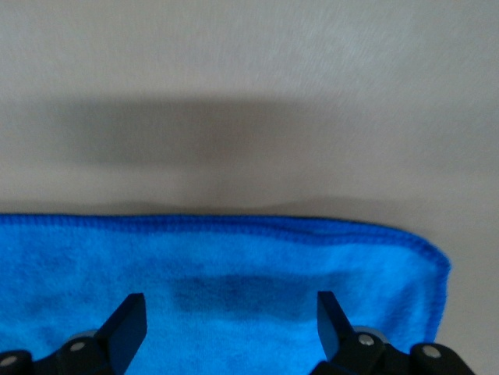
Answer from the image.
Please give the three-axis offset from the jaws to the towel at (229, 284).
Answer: Looks like 0.001 m to the left, 0.008 m up and 0.001 m back.
